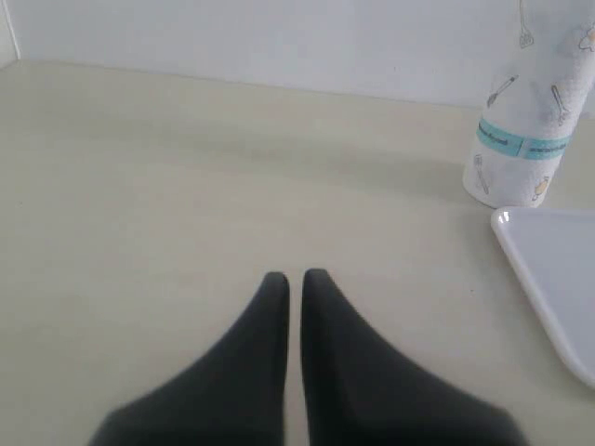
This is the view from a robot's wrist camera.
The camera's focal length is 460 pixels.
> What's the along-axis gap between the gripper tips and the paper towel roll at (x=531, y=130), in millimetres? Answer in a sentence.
For the fingertips to be even with the paper towel roll at (x=531, y=130), the arm must advance 296 mm.
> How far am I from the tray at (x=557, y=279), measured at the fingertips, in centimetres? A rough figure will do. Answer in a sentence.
The tray at (x=557, y=279) sits 31 cm from the gripper's fingertips.
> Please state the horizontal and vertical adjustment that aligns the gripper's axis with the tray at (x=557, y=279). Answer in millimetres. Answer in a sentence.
To center the tray at (x=557, y=279) on the tool axis, the gripper moves 199 mm to the right and 108 mm down.
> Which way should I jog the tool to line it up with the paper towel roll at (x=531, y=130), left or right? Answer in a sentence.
Relative to the gripper, the paper towel roll at (x=531, y=130) is on the right.
